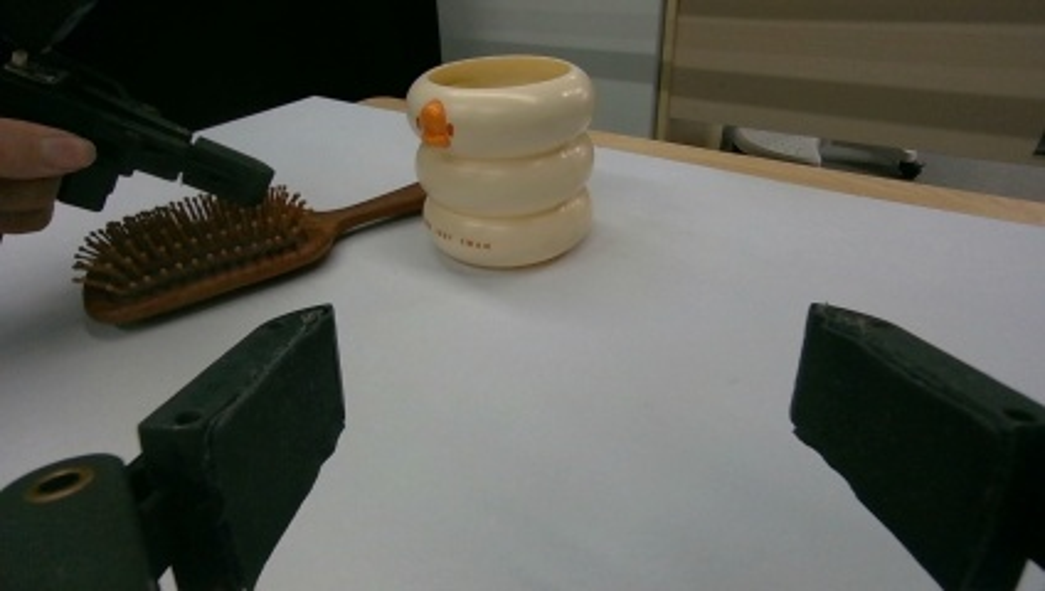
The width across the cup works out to 95 mm.
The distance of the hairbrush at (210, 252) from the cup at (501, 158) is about 167 mm.
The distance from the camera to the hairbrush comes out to 291 mm.
